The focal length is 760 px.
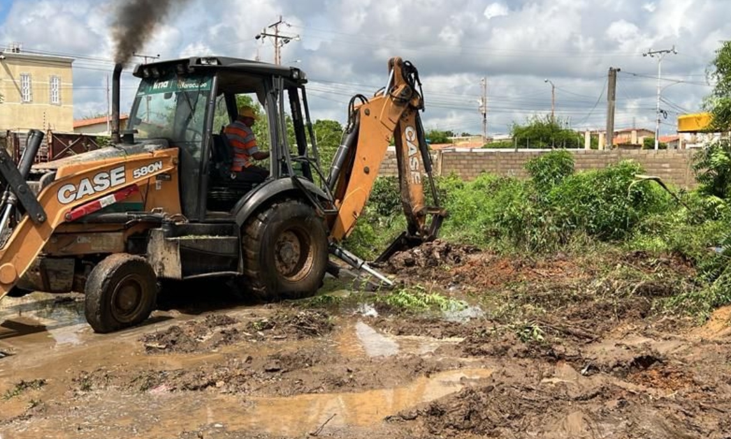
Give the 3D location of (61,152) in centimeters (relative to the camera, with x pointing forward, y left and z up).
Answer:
(901, 368, 81)

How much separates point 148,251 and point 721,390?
4905 millimetres

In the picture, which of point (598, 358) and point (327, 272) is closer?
point (598, 358)

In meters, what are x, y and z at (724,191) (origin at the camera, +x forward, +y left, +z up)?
(11.01, -5.06, 0.40)

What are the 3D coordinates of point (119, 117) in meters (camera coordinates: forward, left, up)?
(7.97, 2.62, 1.09)

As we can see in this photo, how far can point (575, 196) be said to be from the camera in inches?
448

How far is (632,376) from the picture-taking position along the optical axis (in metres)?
5.54

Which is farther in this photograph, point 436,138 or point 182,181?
point 436,138

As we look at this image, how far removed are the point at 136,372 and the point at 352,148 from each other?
442 cm

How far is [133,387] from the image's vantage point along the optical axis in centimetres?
521

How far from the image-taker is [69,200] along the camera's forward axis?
21.2 ft

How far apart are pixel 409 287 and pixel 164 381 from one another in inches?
151

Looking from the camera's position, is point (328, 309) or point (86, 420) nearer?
point (86, 420)

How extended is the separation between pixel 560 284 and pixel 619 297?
0.86 m

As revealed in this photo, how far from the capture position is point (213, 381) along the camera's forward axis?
5.32m

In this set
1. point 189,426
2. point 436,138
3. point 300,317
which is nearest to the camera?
point 189,426

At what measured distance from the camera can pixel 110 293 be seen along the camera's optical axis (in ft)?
21.4

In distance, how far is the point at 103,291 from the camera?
647 centimetres

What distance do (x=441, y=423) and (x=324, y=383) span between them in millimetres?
1125

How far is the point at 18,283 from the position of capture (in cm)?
686

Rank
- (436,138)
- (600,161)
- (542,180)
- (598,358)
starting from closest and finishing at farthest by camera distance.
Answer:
(598,358)
(542,180)
(600,161)
(436,138)

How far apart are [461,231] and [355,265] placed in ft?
14.2

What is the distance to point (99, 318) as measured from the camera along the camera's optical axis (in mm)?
6504
